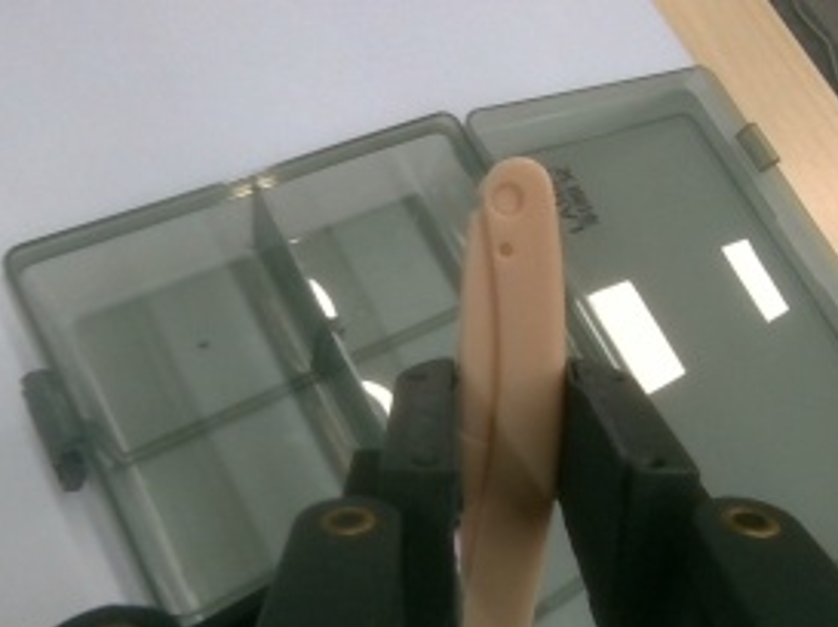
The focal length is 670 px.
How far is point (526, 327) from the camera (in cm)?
8.2
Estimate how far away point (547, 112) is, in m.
0.233
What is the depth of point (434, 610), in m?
0.070
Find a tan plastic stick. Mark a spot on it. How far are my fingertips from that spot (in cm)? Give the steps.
Where the fingertips would meet: at (499, 407), depth: about 11.2 cm
Tan plastic stick: at (514, 296), depth: about 8.1 cm
Ahead = object depth - fingertip depth = 8.1 - 11.2 = -3.1 cm
Right of the fingertips: about -0.1 cm
Down from the fingertips: about -1.5 cm
Straight-line distance = sqrt(ahead^2 + right^2 + down^2) = sqrt((-3.1)^2 + (-0.1)^2 + (-1.5)^2) = 3.4 cm
